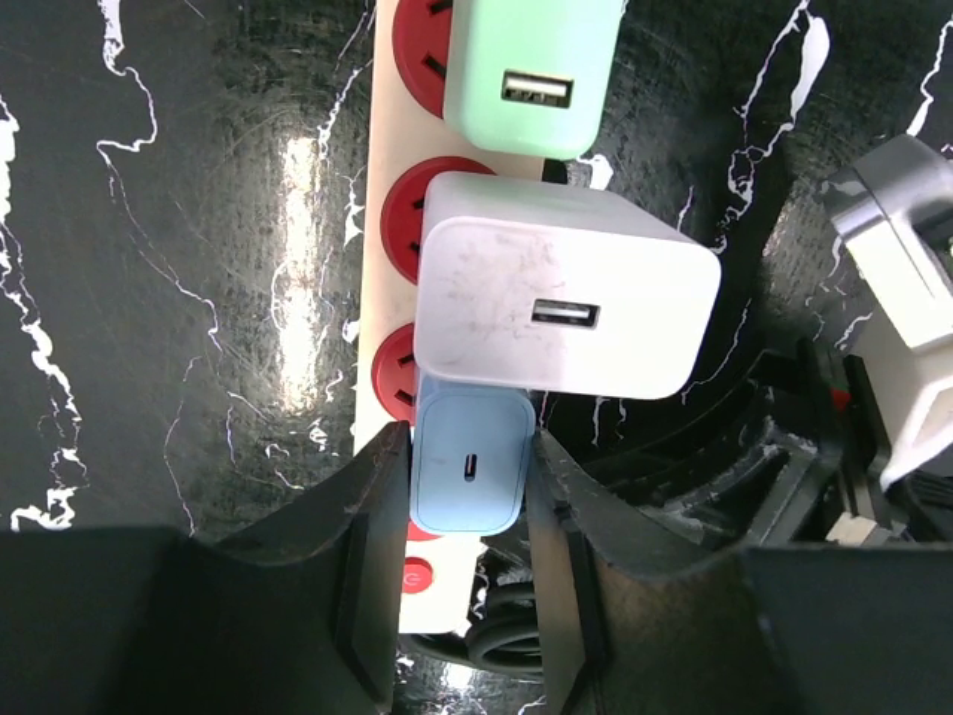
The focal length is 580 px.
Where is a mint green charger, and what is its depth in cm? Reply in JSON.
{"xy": [530, 60], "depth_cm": 11.0}
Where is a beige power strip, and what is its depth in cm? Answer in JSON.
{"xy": [408, 134], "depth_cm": 15.6}
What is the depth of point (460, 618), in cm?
22.6
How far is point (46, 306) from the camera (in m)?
0.183
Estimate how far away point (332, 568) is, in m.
0.066
